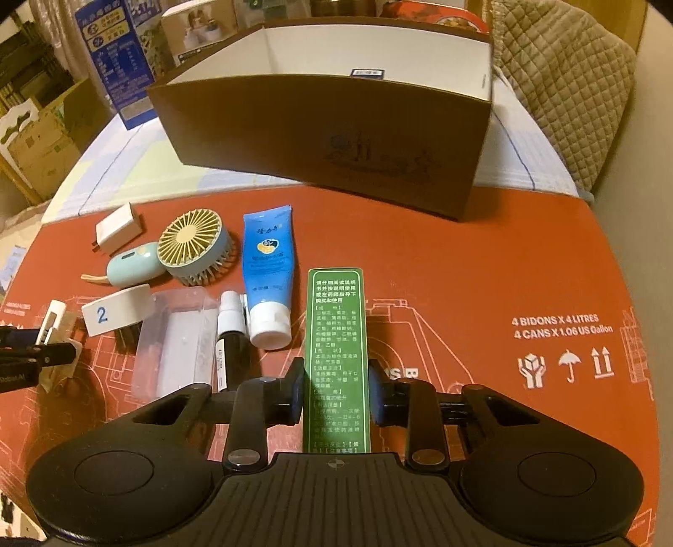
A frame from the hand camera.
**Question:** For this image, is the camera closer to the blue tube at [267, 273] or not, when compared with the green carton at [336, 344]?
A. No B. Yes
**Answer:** A.

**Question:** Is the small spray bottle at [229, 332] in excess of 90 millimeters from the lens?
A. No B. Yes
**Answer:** B.

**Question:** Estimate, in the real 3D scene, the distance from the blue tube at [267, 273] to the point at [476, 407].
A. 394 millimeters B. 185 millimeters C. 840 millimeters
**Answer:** B.

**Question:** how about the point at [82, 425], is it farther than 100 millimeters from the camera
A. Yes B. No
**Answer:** A.

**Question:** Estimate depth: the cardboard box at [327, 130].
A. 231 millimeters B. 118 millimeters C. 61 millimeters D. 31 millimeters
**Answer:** A.

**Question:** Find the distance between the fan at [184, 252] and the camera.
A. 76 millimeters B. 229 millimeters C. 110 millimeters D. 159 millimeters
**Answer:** B.

